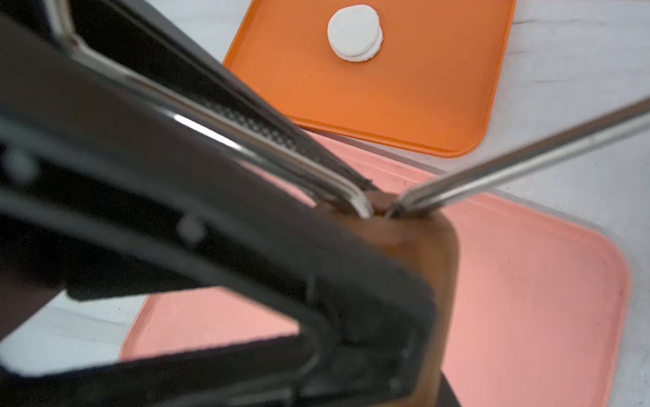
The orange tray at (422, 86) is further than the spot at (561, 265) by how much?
8.9 centimetres
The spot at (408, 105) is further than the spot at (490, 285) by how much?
7.5 centimetres
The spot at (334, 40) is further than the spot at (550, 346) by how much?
14.1 centimetres
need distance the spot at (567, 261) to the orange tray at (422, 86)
20.7 centimetres
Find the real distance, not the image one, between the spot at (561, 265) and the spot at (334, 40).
31.5 centimetres
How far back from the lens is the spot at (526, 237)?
30.3 centimetres
